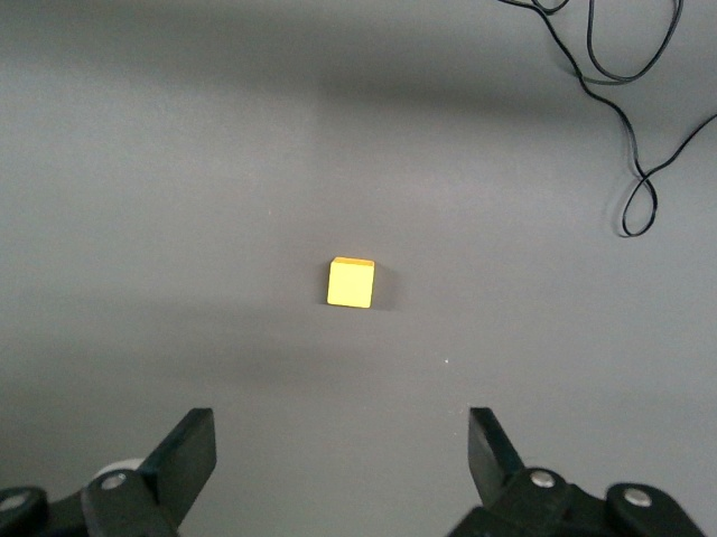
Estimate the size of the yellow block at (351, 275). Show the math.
True size: about 5.6 cm
Endpoints: (348, 306), (353, 258)
Size in the image = sqrt((353 - 348)^2 + (306 - 258)^2) = 48 px
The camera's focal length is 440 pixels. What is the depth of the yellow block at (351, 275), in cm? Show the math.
Depth = focal length * true size / size in the image = 440 * 5.6 / 48 = 51.3 cm
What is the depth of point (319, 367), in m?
0.572
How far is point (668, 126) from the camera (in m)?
0.515
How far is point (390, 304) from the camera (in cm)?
55.7
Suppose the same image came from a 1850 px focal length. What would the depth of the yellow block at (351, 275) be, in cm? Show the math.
Depth = focal length * true size / size in the image = 1850 * 5.6 / 48 = 215.8 cm
